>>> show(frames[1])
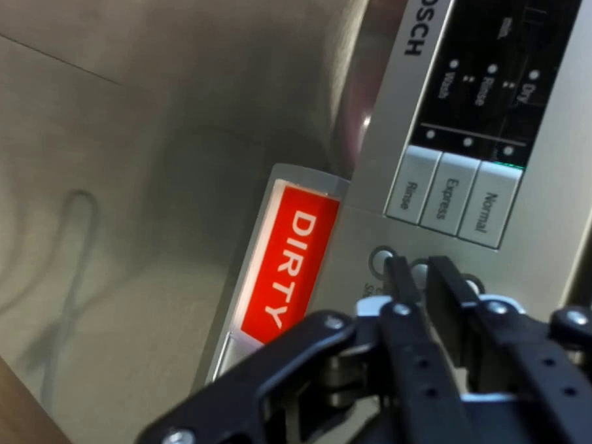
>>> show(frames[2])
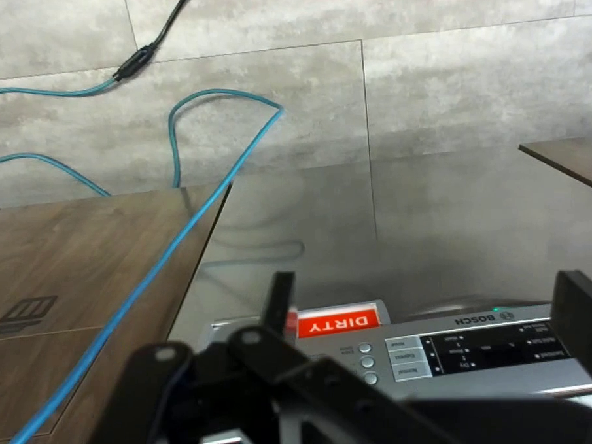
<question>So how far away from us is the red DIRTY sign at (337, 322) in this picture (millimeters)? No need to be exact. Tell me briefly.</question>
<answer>Roughly 454 mm from the viewpoint.</answer>
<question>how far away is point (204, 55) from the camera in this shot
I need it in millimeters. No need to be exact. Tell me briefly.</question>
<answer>1017 mm or so.</answer>
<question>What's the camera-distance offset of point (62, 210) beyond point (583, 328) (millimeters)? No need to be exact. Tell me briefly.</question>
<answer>Depth difference is 876 mm.</answer>
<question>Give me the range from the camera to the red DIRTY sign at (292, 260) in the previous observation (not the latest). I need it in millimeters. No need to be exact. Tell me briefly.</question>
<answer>About 230 mm from the camera.</answer>
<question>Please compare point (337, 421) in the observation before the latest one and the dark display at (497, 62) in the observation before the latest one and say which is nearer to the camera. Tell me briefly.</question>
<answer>That would be point (337, 421) in the observation before the latest one.</answer>
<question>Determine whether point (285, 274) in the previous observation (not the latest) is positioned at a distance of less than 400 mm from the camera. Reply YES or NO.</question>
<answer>YES</answer>
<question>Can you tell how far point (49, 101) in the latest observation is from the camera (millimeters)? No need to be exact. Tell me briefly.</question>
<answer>Somewhere near 1061 mm.</answer>
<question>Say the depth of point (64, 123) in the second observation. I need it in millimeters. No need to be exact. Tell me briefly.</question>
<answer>Somewhere near 1080 mm.</answer>
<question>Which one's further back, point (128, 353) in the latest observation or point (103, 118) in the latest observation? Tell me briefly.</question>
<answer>Farther: point (103, 118) in the latest observation</answer>
